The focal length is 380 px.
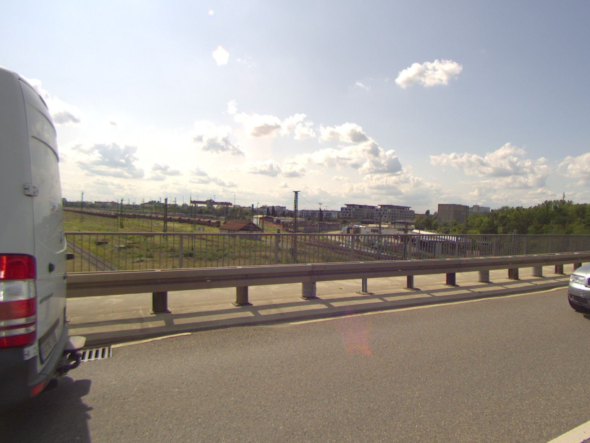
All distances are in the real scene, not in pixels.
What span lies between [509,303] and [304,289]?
13.6 ft

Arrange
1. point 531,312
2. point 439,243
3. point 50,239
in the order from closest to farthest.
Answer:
1. point 50,239
2. point 531,312
3. point 439,243

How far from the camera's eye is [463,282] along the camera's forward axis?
29.6ft

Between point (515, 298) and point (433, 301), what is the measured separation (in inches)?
80.1

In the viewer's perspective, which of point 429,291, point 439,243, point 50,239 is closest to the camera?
point 50,239

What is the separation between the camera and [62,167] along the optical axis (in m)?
2.63

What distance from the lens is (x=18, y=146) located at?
253 cm

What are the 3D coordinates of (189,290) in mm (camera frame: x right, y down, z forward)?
(-1976, 1256, 7215)

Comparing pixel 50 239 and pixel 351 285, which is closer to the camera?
pixel 50 239

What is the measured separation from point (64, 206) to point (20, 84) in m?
0.82

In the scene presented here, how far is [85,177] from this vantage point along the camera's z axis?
2.63 meters

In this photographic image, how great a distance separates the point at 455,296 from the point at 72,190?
7367 millimetres

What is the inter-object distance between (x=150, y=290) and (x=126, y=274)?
0.40 metres

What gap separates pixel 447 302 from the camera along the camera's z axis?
24.3ft

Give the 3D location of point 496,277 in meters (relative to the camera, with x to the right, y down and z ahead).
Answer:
(5.57, 1.47, 10.06)

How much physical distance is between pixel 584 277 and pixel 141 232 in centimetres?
875

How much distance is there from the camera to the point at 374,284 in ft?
27.9

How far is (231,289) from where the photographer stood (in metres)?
7.45

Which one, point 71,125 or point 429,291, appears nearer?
point 71,125

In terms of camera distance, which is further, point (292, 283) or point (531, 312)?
point (292, 283)

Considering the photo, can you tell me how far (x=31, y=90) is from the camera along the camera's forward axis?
2.64m

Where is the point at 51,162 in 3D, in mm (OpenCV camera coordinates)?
(-1613, -376, 2619)

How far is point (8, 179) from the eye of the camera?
251cm
